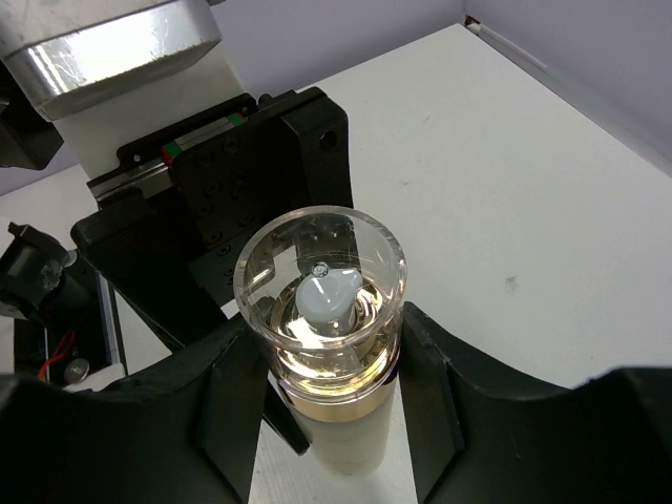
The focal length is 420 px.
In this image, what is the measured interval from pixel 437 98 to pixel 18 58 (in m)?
0.648

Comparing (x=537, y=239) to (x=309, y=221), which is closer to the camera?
(x=309, y=221)

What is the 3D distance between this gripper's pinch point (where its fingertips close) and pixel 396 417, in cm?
29.8

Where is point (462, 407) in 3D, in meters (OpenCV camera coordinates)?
(0.021, 0.025, 0.066)

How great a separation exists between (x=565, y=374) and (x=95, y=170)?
0.434 m

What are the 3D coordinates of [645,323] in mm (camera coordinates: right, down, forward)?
(320, 75, 417)

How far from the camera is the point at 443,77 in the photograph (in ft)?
2.222

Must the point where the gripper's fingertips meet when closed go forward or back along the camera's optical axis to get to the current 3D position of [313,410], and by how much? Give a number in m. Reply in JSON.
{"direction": "back", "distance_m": 0.024}

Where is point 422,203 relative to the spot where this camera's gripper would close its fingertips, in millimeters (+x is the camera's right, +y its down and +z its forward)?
(118, -83, 394)

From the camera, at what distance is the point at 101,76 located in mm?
83

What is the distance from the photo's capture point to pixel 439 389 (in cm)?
8.0

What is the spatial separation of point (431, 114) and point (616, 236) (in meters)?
0.306

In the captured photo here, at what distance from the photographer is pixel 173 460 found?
6.2 cm

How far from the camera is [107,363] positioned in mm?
479

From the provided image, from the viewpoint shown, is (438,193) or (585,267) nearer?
(585,267)

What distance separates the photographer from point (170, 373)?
8.1 cm

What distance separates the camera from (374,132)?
628mm

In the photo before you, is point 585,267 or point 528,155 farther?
point 528,155

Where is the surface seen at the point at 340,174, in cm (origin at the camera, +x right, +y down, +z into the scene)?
(0.3, -2.9, 15.8)

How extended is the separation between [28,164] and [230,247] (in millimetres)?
118

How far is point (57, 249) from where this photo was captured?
0.450 meters

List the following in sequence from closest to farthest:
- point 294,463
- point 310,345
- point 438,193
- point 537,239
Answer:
1. point 310,345
2. point 294,463
3. point 537,239
4. point 438,193

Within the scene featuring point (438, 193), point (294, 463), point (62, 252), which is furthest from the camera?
point (438, 193)

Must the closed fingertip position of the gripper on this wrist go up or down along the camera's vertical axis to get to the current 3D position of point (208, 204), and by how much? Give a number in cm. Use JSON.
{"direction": "up", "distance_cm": 3.7}

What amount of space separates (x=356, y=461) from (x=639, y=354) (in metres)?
0.376

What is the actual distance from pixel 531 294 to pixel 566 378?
0.093 metres

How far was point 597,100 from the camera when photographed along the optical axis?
0.598 metres
